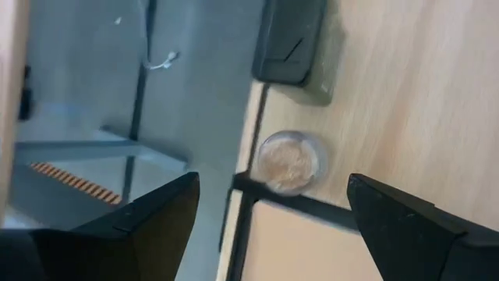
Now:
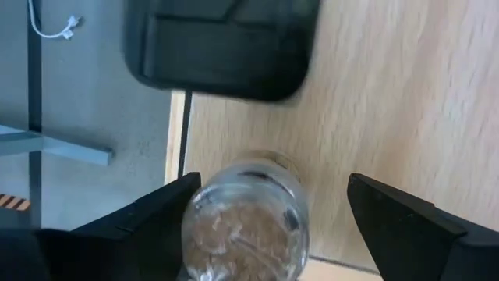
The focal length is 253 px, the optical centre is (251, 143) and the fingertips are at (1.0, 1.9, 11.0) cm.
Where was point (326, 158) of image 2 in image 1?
[344, 142]
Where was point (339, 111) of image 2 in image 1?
[355, 111]
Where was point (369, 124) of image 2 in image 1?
[373, 120]
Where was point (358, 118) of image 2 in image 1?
[366, 116]
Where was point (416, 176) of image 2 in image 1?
[405, 155]
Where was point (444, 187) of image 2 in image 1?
[425, 162]
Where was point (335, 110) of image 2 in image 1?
[352, 110]
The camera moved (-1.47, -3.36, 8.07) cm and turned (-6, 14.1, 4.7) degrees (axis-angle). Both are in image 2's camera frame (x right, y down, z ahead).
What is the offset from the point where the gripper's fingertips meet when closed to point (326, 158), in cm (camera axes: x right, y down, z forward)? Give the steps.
Same point in image 1: (344, 142)
Lens distortion: small
Without the rotation = (344, 142) rotated by (6, -14.1, -4.7) degrees = (277, 111)
Shift in x = 277 - 326 = -49 px
Pixels from centre = 277 - 251 = 26 px
Depth = (focal length * move right - pixels from centre * move ahead) / shift = (253 * (-1.47) - 26 * 8.07) / (-49) = (-371.91 - 209.82) / (-49) = -581.73 / (-49) = 11.9 cm
Right of the camera = (x - centre x) * depth / focal length = (326 - 251) * 11.9 / 253 = 3.5 cm
Down from the camera = (y - centre y) * depth / focal length = (158 - 143) * 11.9 / 253 = 0.7 cm
Offset = (right, down, depth) - fingertips = (3.5, 0.7, 11.9) - (1.0, 1.9, 11.0) = (2.5, -1.2, 0.9) cm
Would the fingertips close on that exact spot? maybe
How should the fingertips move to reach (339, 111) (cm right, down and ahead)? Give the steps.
Same point in image 1: (355, 111)
Lens distortion: small
Without the rotation = (355, 111) rotated by (6, -14.1, -4.7) degrees = (285, 81)
Shift in x = 285 - 339 = -54 px
Pixels from centre = 285 - 251 = 34 px
Depth = (focal length * move right - pixels from centre * move ahead) / shift = (253 * (-1.47) - 34 * 8.07) / (-54) = (-371.91 - 274.38) / (-54) = -646.29 / (-54) = 12.0 cm
Right of the camera = (x - centre x) * depth / focal length = (339 - 251) * 12.0 / 253 = 4.2 cm
Down from the camera = (y - centre y) * depth / focal length = (111 - 143) * 12.0 / 253 = -1.5 cm
Offset = (right, down, depth) - fingertips = (4.2, -1.5, 12.0) - (1.0, 1.9, 11.0) = (3.2, -3.4, 1.0) cm
Would the fingertips close on that exact spot? no
